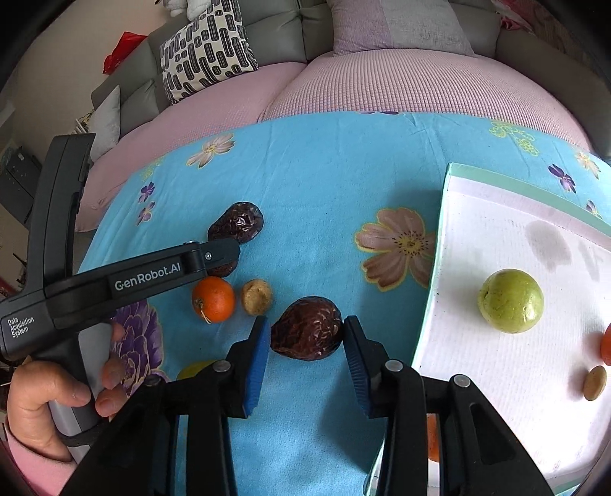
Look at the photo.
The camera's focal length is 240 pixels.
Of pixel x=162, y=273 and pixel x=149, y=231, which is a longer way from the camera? pixel x=149, y=231
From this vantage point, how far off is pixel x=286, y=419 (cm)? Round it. 13 cm
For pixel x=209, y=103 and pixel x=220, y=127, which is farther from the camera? pixel x=209, y=103
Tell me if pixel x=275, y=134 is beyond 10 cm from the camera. yes
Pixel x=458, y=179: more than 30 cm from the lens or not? no
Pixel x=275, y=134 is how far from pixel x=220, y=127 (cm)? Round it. 22 cm
